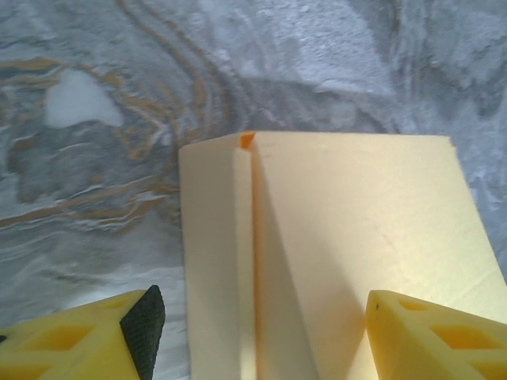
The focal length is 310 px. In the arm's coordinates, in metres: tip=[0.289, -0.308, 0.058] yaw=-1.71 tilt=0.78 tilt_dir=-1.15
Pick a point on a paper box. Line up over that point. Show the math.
Paper box: pixel (356, 214)
Where the gripper would land: (261, 307)
Error right in the image ≈ 0.034 m
Error up in the image ≈ 0.026 m
Image right, in the arm's axes = (cos(yaw), sin(yaw)) = (cos(-1.71), sin(-1.71)) = (-0.139, -0.990)
Image up, in the arm's axes = (-sin(yaw), cos(yaw)) = (0.990, -0.139)
Move = error right · image right + error up · image up = 0.034 · (-0.139, -0.990) + 0.026 · (0.990, -0.139) = (0.021, -0.037) m
Goal = tip + move = (0.289, -0.308) + (0.021, -0.037) = (0.310, -0.345) m
Distance to move = √(0.021² + (-0.037)²) = 0.043 m
Lined up before moving (within 0.02 m)? 0.043 ≥ 0.02, so no
